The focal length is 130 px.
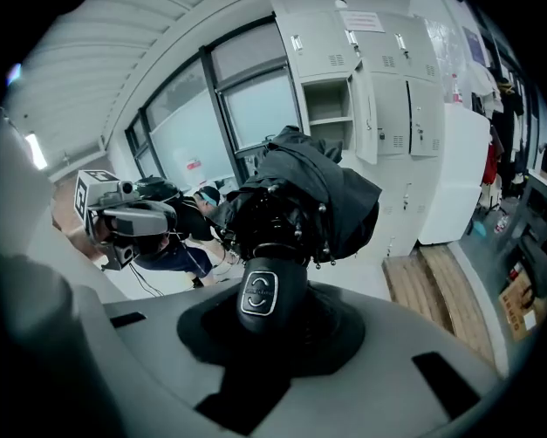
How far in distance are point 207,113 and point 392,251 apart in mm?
2543

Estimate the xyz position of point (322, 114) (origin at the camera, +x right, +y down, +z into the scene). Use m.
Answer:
(0.388, -0.826, 0.843)

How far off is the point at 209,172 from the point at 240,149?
66.3cm

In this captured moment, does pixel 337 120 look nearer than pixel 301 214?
No

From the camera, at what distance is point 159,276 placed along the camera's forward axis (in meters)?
1.552

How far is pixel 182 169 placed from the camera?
3.985ft

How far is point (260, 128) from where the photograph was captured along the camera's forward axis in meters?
1.338

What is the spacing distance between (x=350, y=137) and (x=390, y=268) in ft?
3.520

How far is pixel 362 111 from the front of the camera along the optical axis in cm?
40.0

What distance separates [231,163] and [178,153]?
2.132 ft

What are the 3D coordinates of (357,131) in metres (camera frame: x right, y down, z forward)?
(0.420, -0.438, 0.519)

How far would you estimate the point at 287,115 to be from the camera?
117.7 centimetres

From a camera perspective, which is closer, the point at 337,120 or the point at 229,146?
the point at 337,120

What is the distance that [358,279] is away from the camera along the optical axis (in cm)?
96.6

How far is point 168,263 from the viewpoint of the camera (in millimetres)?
801

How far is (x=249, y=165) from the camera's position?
1668 millimetres

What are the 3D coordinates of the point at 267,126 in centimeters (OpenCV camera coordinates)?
(-7.0, -104.1, 130.6)

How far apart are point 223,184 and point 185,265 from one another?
4.498ft

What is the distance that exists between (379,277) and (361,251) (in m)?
0.304

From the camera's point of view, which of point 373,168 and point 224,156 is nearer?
point 373,168

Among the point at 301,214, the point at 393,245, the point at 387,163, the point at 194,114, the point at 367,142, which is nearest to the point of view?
the point at 301,214

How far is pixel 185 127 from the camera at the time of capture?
1.518 metres

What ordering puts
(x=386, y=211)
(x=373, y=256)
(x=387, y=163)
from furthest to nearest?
(x=373, y=256) > (x=386, y=211) > (x=387, y=163)
